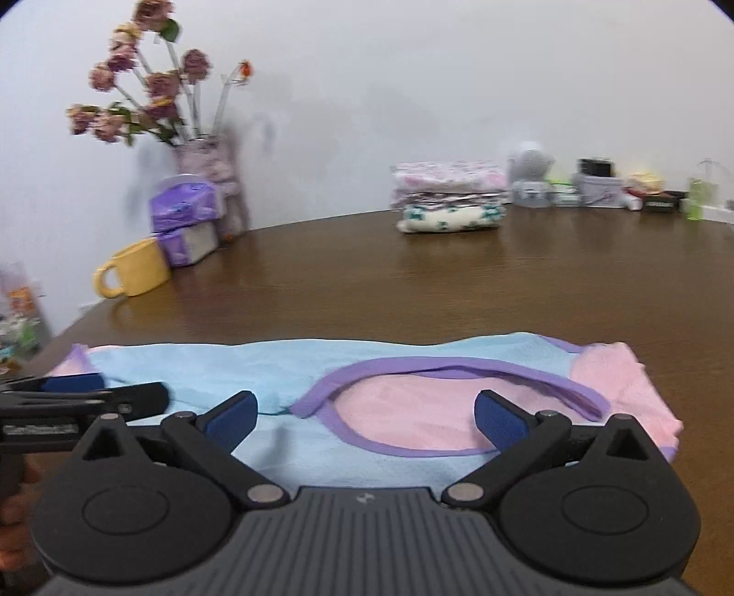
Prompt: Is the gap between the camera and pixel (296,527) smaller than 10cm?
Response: Yes

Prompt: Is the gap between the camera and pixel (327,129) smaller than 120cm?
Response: Yes

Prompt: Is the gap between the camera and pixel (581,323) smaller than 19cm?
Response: No

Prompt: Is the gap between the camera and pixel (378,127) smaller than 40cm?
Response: No

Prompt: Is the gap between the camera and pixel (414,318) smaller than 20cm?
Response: No

